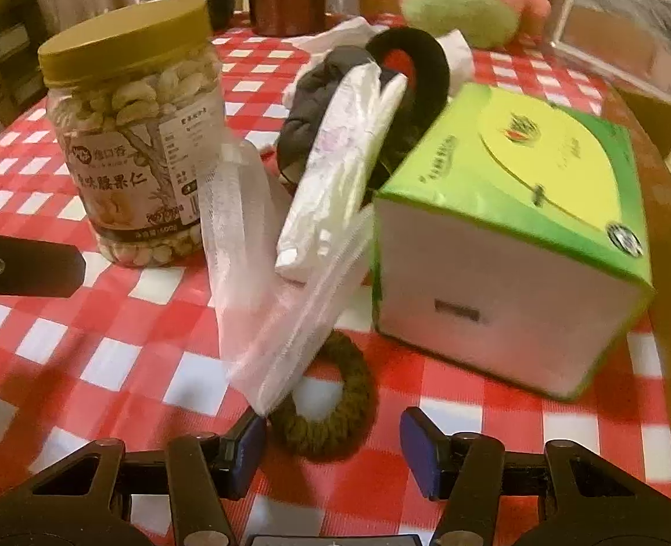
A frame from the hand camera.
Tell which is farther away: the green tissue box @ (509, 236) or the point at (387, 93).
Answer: The point at (387, 93) lies farther out.
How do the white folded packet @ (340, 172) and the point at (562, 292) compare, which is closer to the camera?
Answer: The point at (562, 292) is closer.
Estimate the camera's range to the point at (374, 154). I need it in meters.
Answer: Somewhere near 0.209 meters.
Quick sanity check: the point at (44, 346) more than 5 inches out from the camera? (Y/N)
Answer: Y
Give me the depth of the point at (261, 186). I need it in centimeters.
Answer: Roughly 21.6 centimeters from the viewpoint.
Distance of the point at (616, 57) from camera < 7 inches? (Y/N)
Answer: N
